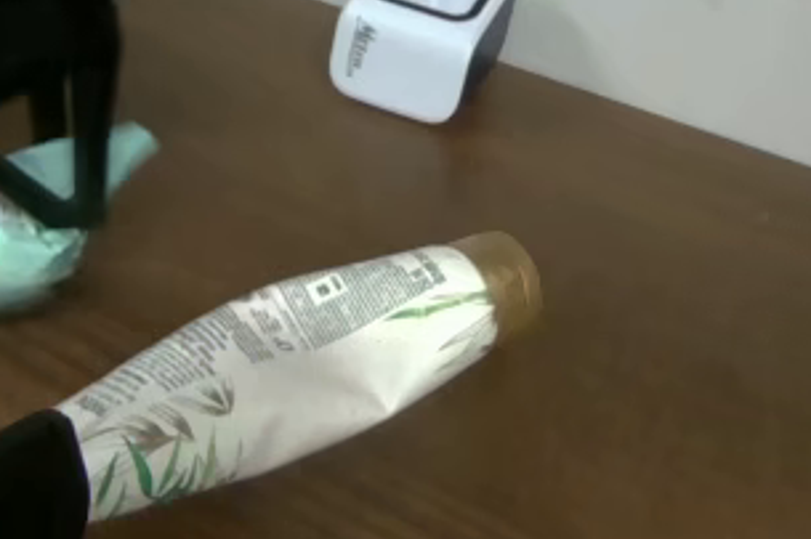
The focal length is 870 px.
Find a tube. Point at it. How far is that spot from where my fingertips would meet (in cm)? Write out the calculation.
Where the fingertips would meet: pixel (503, 461), depth ≈ 9.5 cm
Tube: pixel (291, 370), depth ≈ 29.2 cm
Ahead = object depth − fingertip depth = 29.2 − 9.5 = 19.7 cm
Right of the fingertips ≈ -7.2 cm
Down from the fingertips ≈ 4.1 cm
Total distance = √(ahead² + right² + down²) = √(19.7² + (-7.2)² + 4.1²) = 21.4 cm
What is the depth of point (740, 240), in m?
0.508
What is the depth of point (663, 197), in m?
0.535
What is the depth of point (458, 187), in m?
0.494
